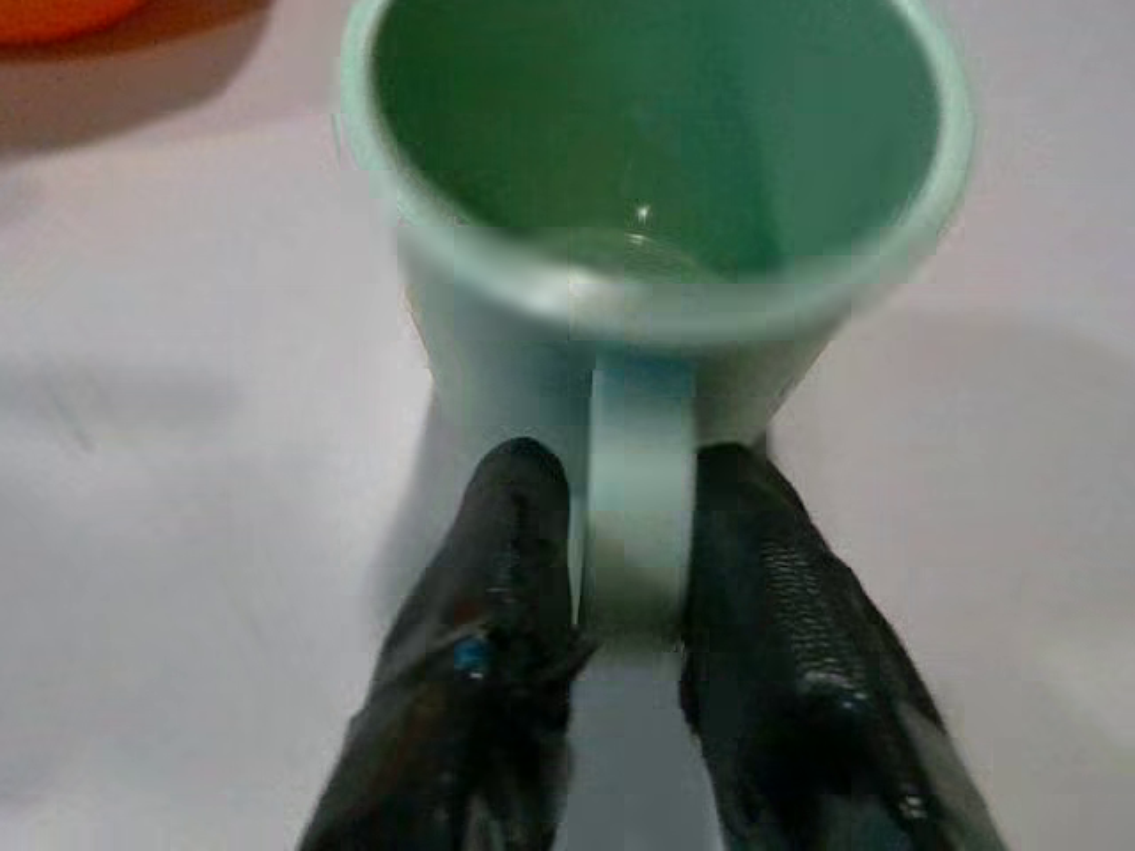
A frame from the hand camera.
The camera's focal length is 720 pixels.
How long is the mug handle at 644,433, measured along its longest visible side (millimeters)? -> 30
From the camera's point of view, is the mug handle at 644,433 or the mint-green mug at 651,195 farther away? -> mint-green mug
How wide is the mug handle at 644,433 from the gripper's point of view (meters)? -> 0.011
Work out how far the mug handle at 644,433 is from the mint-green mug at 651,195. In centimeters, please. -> 9.7
